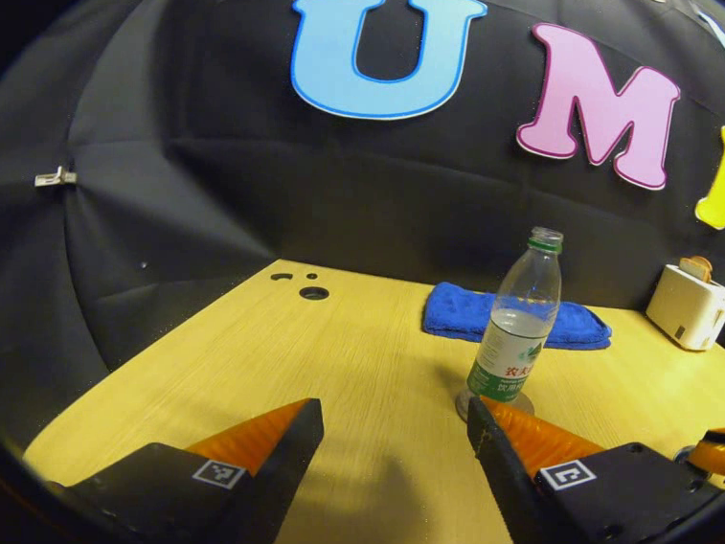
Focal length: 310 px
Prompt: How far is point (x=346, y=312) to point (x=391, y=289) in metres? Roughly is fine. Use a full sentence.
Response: Between point (x=346, y=312) and point (x=391, y=289), the distance is 0.12 m.

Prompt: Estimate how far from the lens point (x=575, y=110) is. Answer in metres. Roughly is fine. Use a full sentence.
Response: Along the camera's viewing axis, point (x=575, y=110) is 0.34 m out.

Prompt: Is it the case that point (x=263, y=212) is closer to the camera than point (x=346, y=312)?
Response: no

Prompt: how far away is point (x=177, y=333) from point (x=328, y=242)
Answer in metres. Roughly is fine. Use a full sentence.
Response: Point (x=328, y=242) and point (x=177, y=333) are 0.33 m apart.

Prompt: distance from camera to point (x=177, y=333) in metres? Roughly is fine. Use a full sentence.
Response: The photo places point (x=177, y=333) at a depth of 0.36 m.

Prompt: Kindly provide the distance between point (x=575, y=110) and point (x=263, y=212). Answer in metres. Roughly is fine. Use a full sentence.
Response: Going straight from point (x=575, y=110) to point (x=263, y=212) covers 0.59 m.

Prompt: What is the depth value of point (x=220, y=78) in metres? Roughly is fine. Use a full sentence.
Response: The camera's distance to point (x=220, y=78) comes out to 0.41 m.

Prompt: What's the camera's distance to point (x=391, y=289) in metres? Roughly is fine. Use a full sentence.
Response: In this image, the depth of point (x=391, y=289) is roughly 0.55 m.

